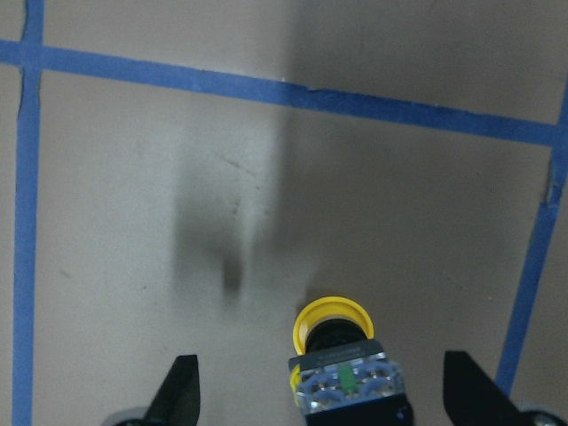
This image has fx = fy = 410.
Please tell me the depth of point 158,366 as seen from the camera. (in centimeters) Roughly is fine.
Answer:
Around 21 centimeters.
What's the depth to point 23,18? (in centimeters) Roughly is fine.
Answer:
Around 18 centimeters.
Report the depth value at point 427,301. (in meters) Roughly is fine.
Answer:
Around 0.21 meters.
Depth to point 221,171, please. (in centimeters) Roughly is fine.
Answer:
Around 19 centimeters.
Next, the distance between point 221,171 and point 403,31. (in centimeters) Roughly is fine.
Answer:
Around 10 centimeters.
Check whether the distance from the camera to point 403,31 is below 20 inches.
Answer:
Yes.
